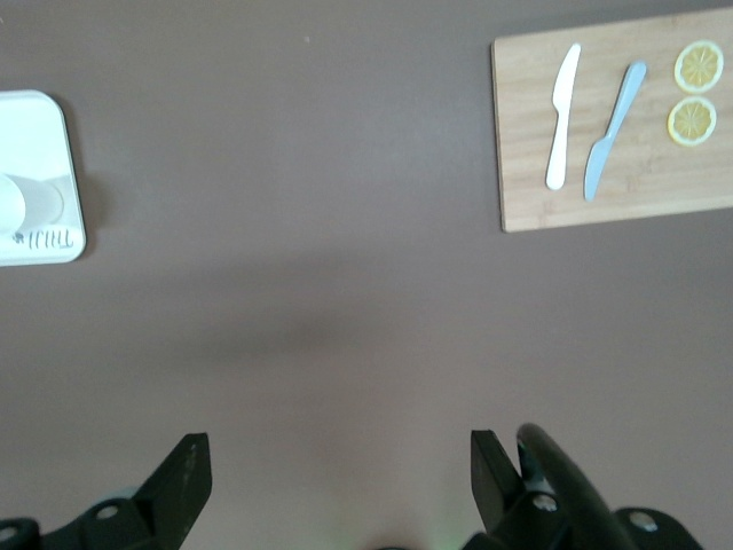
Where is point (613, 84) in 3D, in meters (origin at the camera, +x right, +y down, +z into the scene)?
(0.303, -0.239, 0.544)

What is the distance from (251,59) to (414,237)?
31.0 cm

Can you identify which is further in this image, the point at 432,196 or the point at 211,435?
the point at 211,435

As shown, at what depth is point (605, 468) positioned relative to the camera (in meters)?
0.661

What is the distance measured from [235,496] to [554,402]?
1.641 feet

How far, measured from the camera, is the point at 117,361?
636mm

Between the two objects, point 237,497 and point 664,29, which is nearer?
point 664,29

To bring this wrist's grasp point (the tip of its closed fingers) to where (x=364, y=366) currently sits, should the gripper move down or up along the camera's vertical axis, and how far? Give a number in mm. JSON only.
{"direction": "down", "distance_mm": 68}

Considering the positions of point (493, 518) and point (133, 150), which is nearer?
point (493, 518)

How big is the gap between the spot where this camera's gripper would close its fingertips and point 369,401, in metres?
0.495

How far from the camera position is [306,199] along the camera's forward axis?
592mm

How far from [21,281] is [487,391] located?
67.9cm

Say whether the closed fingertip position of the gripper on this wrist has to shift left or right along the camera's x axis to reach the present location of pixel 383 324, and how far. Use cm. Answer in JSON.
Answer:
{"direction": "right", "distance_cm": 3.0}

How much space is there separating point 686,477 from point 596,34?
0.643 metres

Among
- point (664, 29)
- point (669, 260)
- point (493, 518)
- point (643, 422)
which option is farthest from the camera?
point (643, 422)

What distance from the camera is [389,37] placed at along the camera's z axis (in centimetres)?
55.2

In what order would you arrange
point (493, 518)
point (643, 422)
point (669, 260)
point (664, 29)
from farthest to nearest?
1. point (643, 422)
2. point (669, 260)
3. point (664, 29)
4. point (493, 518)

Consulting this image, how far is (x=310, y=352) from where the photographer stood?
0.630 meters

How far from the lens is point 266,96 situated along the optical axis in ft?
1.862

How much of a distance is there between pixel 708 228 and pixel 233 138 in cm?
64.5

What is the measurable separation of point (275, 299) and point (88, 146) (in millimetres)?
318

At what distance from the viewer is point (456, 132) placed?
574 millimetres

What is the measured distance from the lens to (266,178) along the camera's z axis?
58.7 centimetres

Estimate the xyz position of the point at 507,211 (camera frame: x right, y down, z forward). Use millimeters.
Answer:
(181, -85, 577)

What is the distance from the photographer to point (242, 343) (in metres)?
0.628

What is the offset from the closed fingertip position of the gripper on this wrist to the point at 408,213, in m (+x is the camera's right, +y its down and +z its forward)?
(0.063, -0.144, 0.430)

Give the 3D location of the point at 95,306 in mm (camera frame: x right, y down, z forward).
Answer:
(-386, 42, 621)
